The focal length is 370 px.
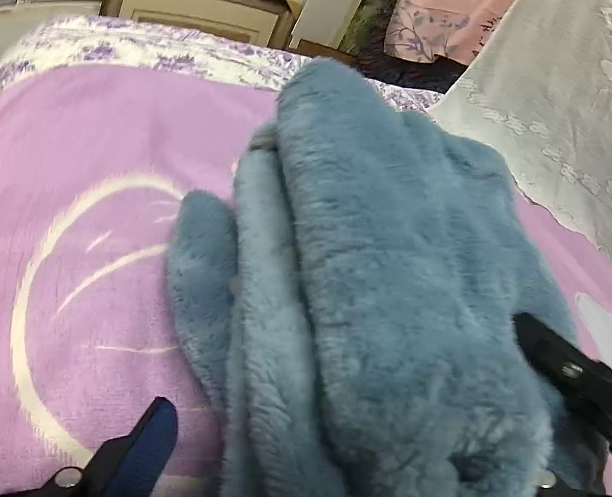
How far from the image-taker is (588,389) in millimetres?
96

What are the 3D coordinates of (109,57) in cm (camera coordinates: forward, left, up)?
(30.9, 19.9, 20.8)

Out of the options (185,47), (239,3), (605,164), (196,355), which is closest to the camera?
(196,355)

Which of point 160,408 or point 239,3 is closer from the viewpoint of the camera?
point 160,408

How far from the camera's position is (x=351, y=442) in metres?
0.059

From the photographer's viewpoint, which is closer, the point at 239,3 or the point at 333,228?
the point at 333,228

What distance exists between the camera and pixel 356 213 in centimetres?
8.1

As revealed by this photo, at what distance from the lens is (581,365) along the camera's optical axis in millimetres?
100

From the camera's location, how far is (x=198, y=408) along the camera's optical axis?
11.0cm

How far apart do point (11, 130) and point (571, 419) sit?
0.322 metres

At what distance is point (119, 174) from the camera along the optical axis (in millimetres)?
176

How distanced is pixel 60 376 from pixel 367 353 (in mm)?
95

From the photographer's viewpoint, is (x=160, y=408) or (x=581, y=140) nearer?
(x=160, y=408)

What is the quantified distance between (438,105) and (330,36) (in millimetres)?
746

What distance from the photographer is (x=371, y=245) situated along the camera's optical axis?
0.257ft

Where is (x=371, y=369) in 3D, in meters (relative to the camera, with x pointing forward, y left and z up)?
(0.065, -0.012, -0.022)

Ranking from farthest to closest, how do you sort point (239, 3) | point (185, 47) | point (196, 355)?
point (239, 3)
point (185, 47)
point (196, 355)

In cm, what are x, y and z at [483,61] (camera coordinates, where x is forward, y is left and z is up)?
(76.5, -43.3, 48.5)

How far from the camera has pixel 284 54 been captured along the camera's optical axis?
0.587 metres

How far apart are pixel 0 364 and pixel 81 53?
1.158 ft

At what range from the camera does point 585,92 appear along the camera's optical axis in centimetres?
61.6

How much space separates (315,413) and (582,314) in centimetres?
44.6

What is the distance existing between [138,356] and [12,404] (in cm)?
4.8
